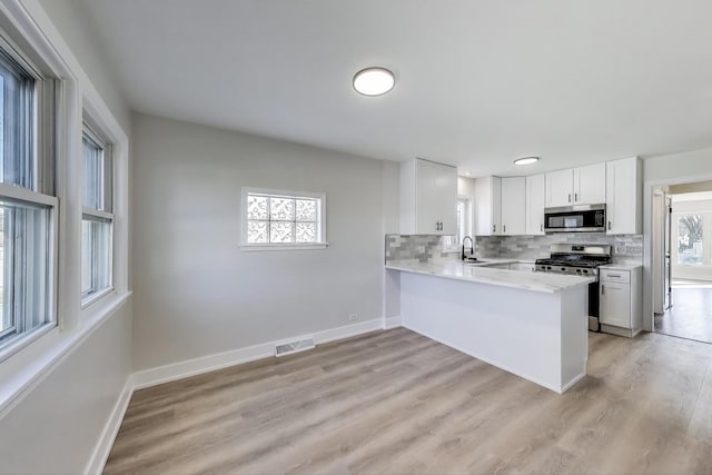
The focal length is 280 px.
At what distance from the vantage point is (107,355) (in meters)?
1.75

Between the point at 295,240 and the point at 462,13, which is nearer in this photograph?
the point at 462,13

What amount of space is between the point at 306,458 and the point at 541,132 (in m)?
3.44

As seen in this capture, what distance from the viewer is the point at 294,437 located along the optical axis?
73.0 inches

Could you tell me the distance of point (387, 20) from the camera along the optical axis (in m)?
1.41

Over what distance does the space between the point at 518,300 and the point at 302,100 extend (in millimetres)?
2612

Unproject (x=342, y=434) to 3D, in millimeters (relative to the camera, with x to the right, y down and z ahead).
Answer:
(-92, 1308, 1879)

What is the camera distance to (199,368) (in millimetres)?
2676

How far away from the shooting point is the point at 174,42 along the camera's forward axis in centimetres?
158

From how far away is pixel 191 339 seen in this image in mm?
2648

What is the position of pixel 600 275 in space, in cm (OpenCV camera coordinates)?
(330, 51, 382)

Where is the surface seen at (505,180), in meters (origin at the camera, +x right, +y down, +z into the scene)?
(2.64, -1.00, 4.99)

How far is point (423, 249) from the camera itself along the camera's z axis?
14.5ft

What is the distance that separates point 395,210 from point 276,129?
6.42 ft

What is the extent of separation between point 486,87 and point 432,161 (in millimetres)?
1996

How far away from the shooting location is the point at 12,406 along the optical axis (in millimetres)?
823

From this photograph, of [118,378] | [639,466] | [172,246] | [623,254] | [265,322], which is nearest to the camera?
[639,466]

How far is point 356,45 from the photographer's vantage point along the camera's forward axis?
1.59 metres

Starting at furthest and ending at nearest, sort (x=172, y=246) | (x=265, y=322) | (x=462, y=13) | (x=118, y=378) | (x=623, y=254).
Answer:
(x=623, y=254), (x=265, y=322), (x=172, y=246), (x=118, y=378), (x=462, y=13)

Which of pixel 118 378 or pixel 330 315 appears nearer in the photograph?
pixel 118 378

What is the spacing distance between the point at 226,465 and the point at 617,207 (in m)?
5.16

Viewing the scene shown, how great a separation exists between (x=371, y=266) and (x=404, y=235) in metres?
0.73
